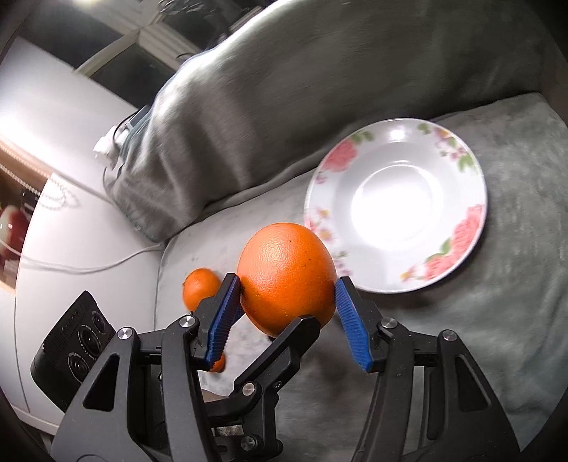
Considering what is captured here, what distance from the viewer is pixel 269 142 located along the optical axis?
25.5cm

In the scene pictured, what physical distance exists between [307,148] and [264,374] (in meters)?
0.254

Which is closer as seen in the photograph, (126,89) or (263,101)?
(263,101)

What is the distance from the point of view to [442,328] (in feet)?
0.413

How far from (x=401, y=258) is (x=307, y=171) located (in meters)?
0.182

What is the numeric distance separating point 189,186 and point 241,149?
11.7cm

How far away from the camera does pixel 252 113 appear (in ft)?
0.697

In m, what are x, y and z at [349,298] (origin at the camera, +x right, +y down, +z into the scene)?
(0.030, 0.035, 0.095)

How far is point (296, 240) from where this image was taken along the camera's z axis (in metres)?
0.122

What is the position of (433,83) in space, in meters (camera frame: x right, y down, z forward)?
(0.157, -0.149, 0.156)

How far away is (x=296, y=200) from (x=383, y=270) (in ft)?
0.500

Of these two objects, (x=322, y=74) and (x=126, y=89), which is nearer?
(x=322, y=74)

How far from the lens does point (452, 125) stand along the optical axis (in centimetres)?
17.6

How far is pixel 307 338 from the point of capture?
0.099 meters

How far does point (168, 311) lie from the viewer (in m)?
0.398

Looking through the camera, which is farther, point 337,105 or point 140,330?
point 140,330

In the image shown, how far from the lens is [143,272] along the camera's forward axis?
0.461m
